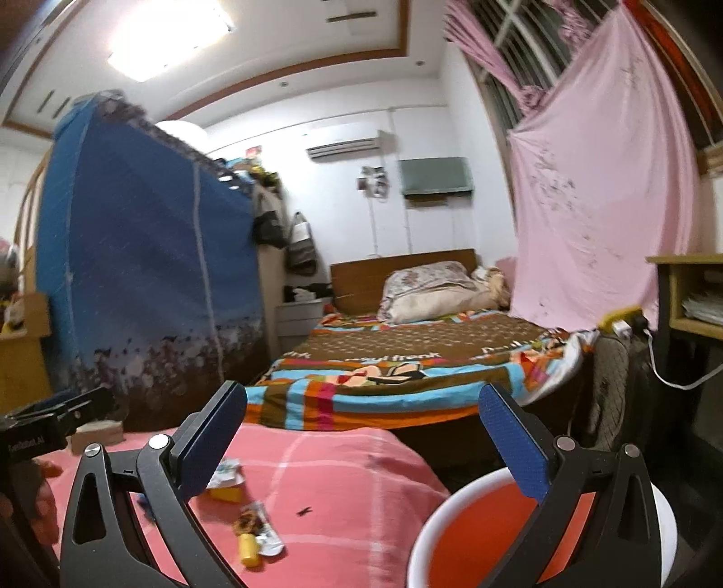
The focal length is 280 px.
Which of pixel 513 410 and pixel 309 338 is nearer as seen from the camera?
pixel 513 410

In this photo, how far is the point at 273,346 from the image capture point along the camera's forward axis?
2.146 meters

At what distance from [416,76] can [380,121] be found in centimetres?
86.1

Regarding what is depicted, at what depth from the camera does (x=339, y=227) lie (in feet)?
8.947

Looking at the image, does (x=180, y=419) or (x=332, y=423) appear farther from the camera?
(x=180, y=419)

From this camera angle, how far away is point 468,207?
2.561m

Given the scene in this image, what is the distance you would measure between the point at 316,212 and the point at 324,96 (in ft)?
5.043

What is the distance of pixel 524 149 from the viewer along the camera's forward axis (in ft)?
4.374

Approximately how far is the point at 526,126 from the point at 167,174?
2.017 meters

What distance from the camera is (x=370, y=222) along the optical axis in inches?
105.90

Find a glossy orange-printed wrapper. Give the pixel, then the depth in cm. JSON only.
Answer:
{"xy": [255, 527], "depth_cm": 16.9}

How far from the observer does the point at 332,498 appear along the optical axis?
21.1 centimetres

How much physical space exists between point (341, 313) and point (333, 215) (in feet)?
3.280

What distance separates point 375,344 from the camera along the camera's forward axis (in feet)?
4.747

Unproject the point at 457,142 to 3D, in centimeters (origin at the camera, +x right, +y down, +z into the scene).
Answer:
(106.8, -172.1, 252.0)

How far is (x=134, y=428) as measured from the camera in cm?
68.3

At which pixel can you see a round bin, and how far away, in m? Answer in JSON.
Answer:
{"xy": [434, 520], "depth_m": 0.203}

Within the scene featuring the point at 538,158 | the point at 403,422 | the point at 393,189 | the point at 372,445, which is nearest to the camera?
the point at 372,445

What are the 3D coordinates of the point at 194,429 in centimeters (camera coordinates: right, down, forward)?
(-5.2, 4.0, 7.0)
